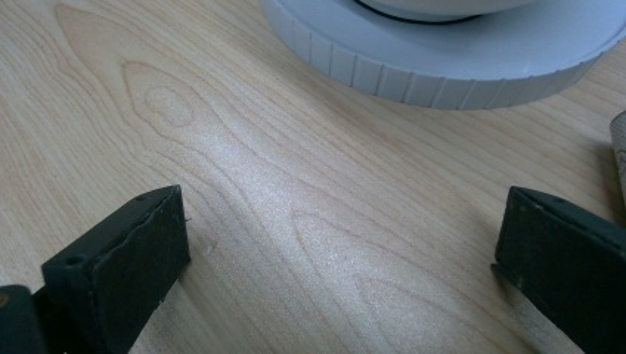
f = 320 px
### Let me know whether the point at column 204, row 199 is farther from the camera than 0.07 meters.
yes

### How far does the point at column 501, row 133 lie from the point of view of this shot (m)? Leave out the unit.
0.114

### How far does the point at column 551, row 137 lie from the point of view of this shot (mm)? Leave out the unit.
113

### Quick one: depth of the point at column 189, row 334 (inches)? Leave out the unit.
3.4

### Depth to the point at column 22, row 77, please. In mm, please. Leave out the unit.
128

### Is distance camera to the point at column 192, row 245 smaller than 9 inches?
yes

